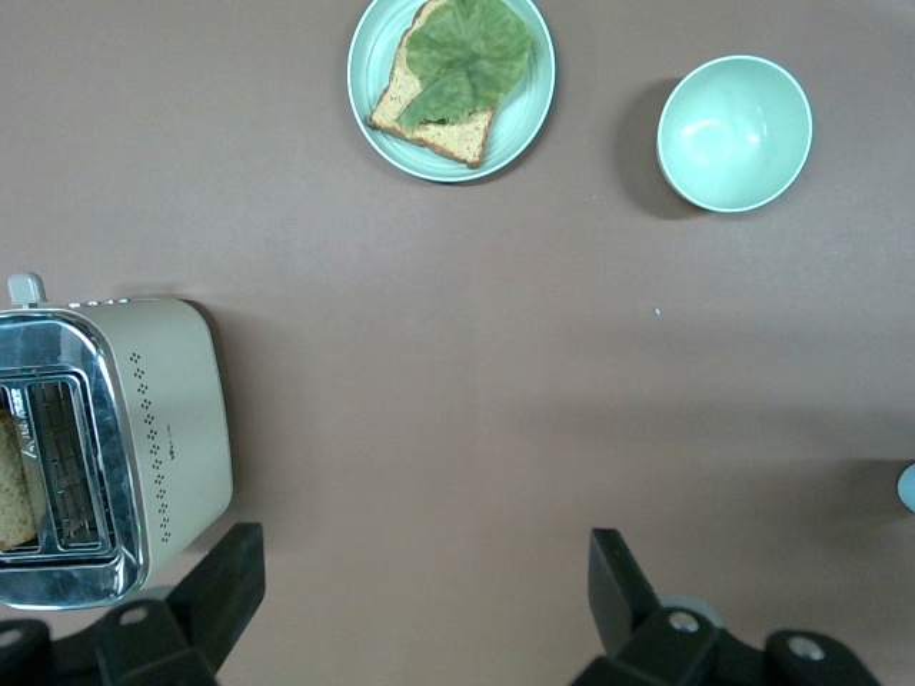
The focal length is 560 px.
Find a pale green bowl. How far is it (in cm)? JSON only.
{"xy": [735, 129], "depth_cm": 53.1}
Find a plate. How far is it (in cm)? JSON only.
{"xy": [541, 75], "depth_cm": 52.8}
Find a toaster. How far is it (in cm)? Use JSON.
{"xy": [112, 408], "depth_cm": 42.9}
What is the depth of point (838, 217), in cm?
54.7
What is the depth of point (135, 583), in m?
0.464
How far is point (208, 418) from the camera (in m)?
0.555
